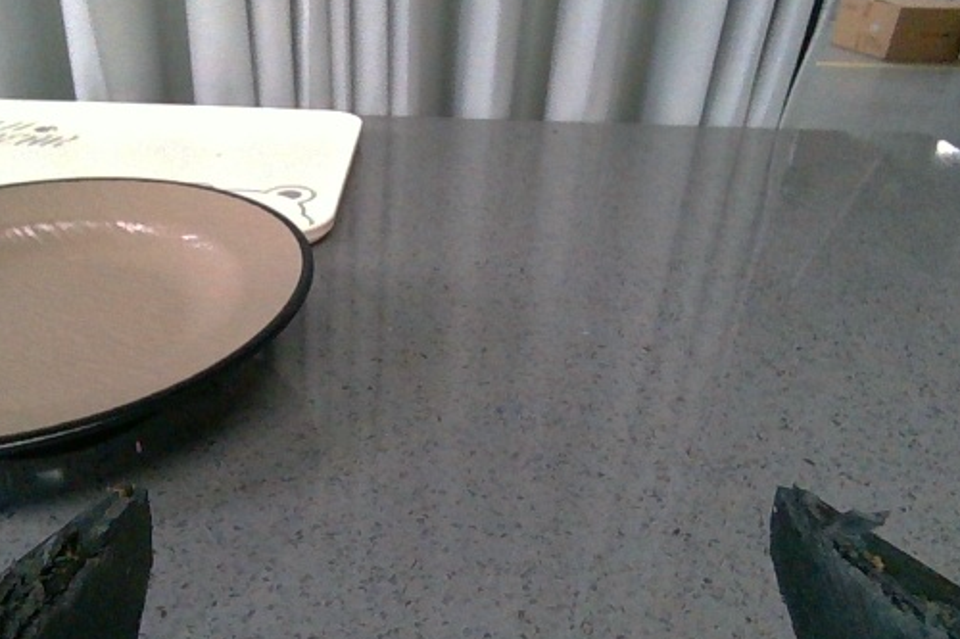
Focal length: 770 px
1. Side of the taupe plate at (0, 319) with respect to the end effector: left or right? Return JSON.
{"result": "left"}
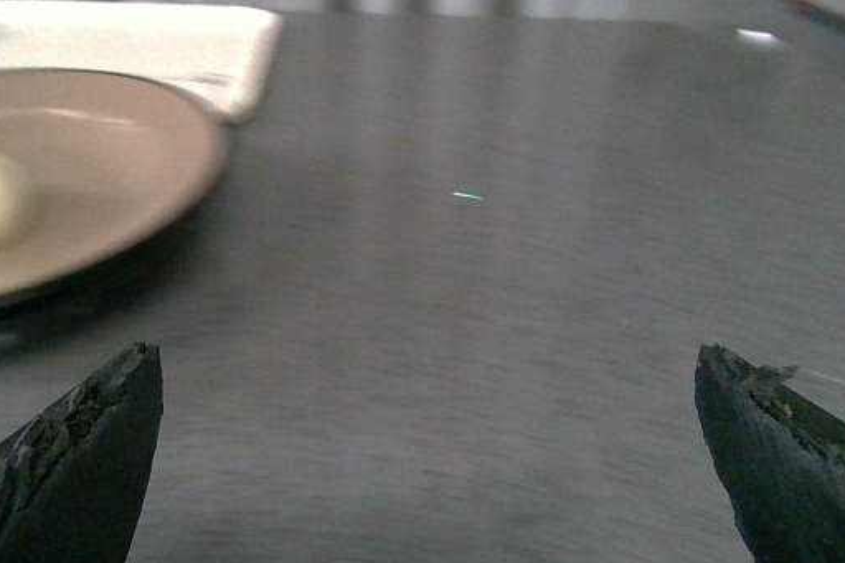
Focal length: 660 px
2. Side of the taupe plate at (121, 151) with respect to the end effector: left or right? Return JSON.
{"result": "left"}
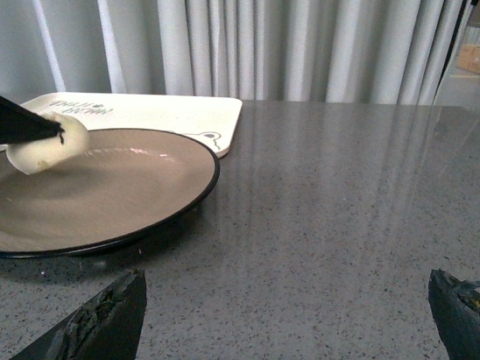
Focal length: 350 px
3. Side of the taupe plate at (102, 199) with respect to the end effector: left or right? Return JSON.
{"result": "left"}
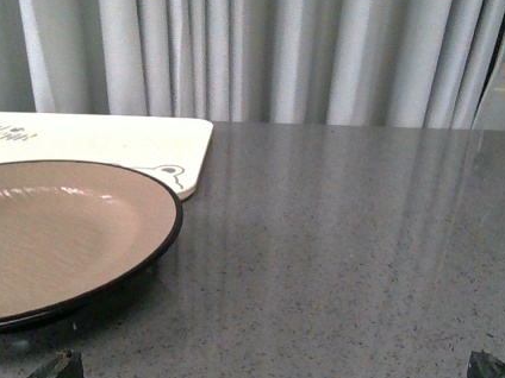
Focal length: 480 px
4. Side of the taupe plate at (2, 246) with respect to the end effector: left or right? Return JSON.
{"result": "left"}
